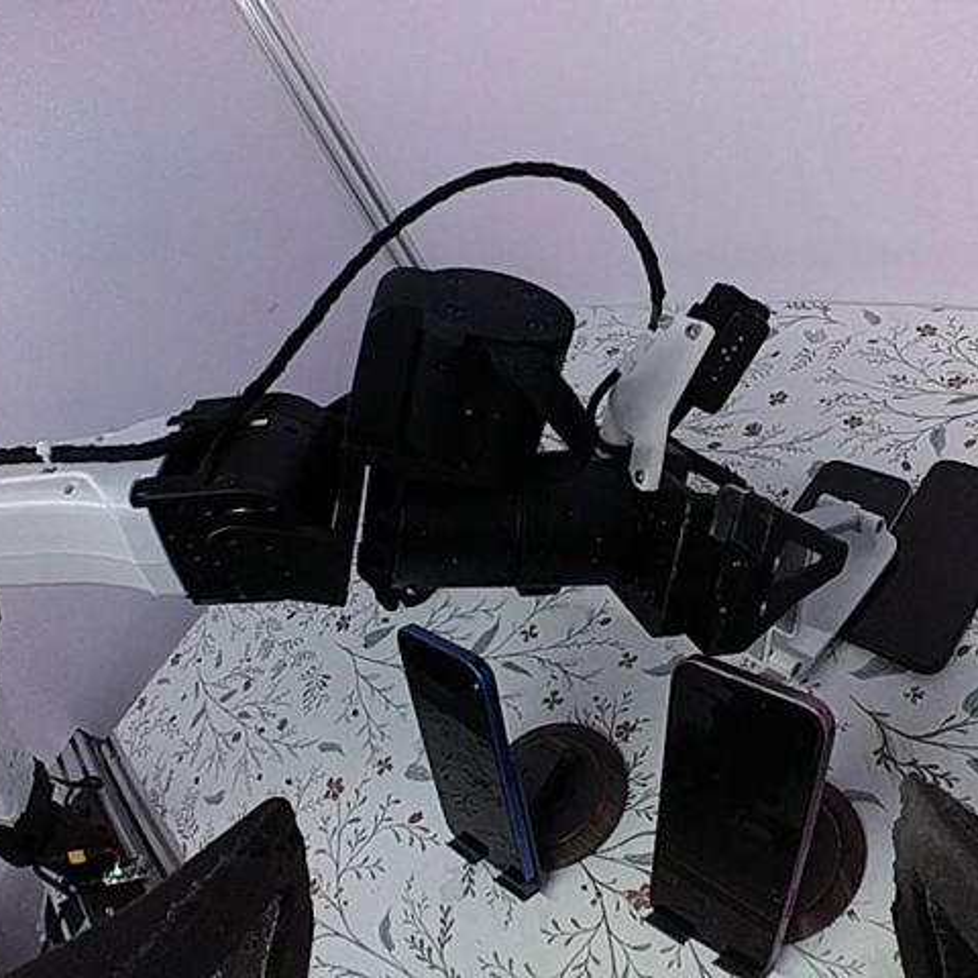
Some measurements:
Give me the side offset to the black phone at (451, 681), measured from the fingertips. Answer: Approximately 6.5 cm left.
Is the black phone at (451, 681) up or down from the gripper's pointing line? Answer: Shift down.
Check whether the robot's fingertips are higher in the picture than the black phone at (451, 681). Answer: No.
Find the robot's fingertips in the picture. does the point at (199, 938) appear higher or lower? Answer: The point at (199, 938) is lower in the picture.
